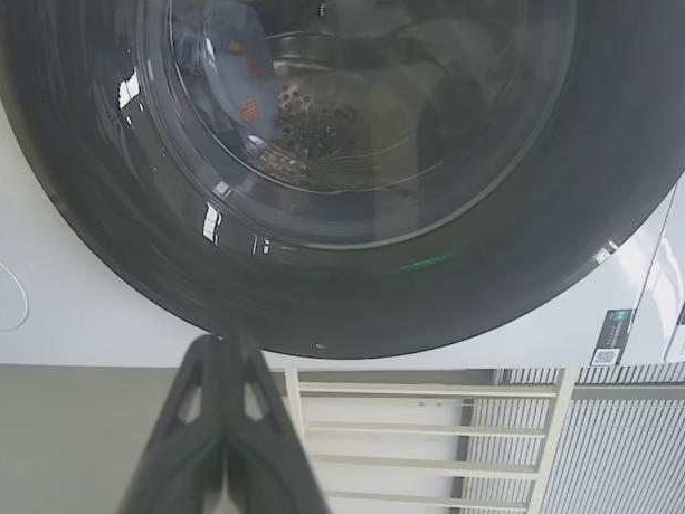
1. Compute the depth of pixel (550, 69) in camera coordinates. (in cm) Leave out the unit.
37.4
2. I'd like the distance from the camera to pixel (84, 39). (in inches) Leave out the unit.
12.7
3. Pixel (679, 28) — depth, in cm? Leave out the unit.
33.3
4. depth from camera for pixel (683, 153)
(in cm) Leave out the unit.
36.5
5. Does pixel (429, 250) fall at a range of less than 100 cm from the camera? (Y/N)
Y
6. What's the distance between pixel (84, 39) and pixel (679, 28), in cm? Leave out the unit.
35.3
